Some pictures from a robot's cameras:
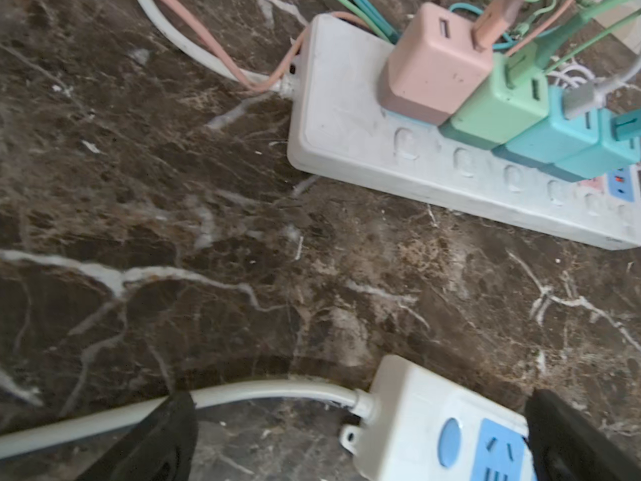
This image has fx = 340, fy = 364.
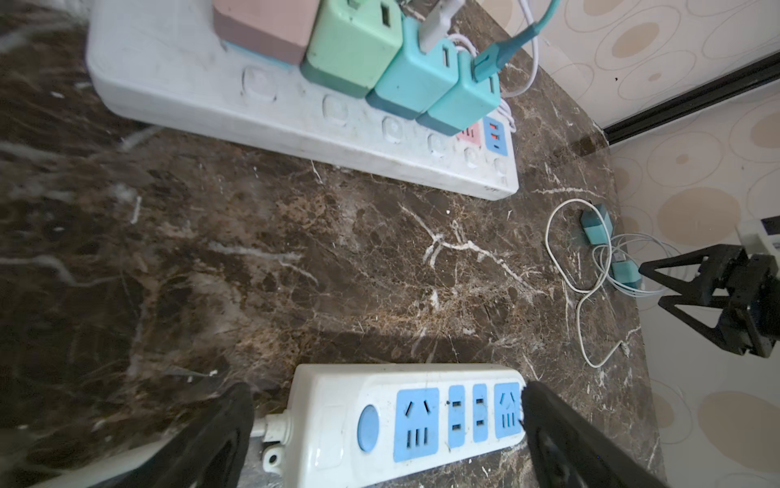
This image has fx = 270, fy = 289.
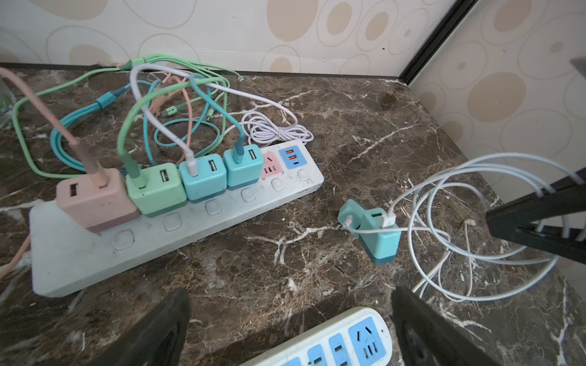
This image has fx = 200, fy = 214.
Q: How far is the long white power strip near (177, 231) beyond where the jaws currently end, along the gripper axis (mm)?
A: 102 millimetres
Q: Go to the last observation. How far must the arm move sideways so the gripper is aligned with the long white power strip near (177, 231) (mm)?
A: left by 115 millimetres
